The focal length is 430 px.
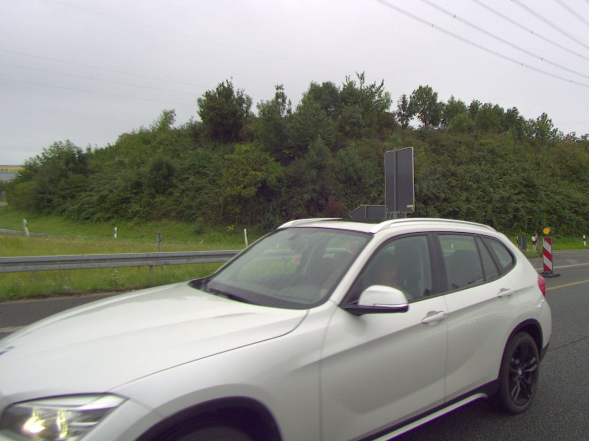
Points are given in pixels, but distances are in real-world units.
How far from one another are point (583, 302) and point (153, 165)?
1350 inches

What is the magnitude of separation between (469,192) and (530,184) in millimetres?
8527

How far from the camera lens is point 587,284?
10670 millimetres

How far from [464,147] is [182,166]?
84.1ft

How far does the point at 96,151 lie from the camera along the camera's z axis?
5338 centimetres

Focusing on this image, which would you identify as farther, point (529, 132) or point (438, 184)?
point (529, 132)

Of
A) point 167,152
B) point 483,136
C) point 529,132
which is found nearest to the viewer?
point 167,152

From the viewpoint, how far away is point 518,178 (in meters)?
39.1

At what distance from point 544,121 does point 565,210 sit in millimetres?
32596

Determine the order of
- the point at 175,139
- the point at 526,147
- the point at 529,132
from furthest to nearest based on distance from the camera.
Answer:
1. the point at 529,132
2. the point at 526,147
3. the point at 175,139

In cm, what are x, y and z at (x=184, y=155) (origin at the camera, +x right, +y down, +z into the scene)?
(-1082, -617, 4262)

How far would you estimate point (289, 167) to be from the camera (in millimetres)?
35798

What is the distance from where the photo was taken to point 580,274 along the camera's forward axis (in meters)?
13.0

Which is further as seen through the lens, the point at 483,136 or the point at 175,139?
the point at 483,136

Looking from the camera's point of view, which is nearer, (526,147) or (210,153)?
(210,153)

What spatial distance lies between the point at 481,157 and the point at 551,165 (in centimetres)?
1216

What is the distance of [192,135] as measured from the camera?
159ft

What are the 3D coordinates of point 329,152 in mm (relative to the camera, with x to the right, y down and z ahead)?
(3214, -5896, 38296)

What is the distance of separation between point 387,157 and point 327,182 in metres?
20.5

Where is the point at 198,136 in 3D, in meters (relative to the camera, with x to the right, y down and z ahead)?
(-10.91, -9.12, 49.01)

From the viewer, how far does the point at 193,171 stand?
39714 mm

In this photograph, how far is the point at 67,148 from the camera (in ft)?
146

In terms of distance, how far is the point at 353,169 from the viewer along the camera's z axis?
114 ft
